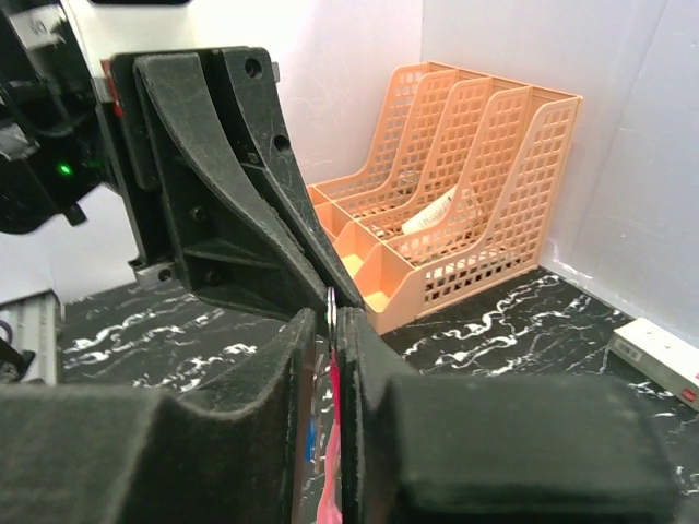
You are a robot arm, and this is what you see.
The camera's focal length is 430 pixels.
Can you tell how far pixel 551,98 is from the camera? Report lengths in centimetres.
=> 59.5 cm
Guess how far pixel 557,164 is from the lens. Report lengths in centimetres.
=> 60.7 cm
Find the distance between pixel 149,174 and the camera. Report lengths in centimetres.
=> 17.1 cm
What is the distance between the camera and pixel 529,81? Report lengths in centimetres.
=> 66.9 cm
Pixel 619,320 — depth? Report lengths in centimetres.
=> 60.0 cm
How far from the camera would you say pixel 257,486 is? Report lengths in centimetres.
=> 6.9 cm
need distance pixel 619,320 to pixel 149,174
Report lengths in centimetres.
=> 64.0 cm
